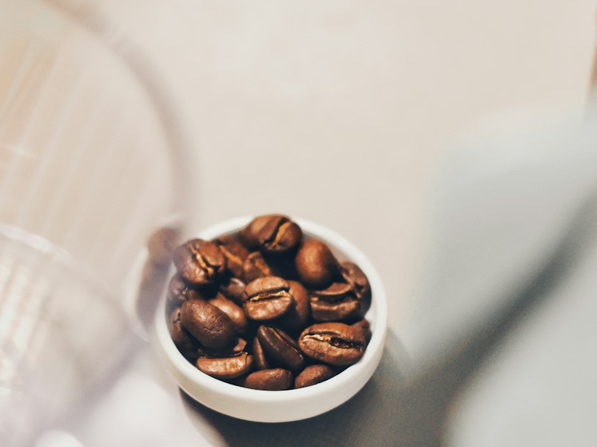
will need to grip the white ceramic bowl, how wide is it
(A) 3.9 cm
(B) 1.8 cm
(C) 0.8 cm
(D) 0.4 cm
=> A
Please tell me the depth of the pile of coffee beans as seen from the camera.
(A) 99.3 cm
(B) 28.4 cm
(C) 53.1 cm
(D) 185.6 cm
=> B
How wide is the pile of coffee beans from the gripper's point of view?
(A) 6.4 cm
(B) 1.3 cm
(C) 3.7 cm
(D) 2.2 cm
=> C
Length of the shiny coffee bean at column 333, row 344?
=> 1.2 cm
I want to know how far the shiny coffee bean at column 333, row 344 is from the camera.
(A) 121.6 cm
(B) 27.9 cm
(C) 253.8 cm
(D) 58.2 cm
=> B
Give your best guess for how wide the shiny coffee bean at column 333, row 344 is.
=> 0.7 cm
Compute the depth of the white ceramic bowl in camera coordinates.
(A) 77.6 cm
(B) 46.0 cm
(C) 16.2 cm
(D) 27.3 cm
=> D
